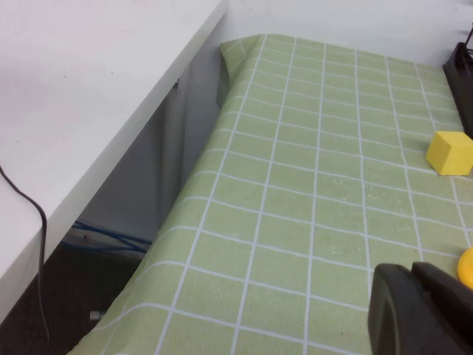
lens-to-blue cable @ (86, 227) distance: 115.7 cm.
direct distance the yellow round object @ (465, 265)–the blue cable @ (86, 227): 97.4 cm.
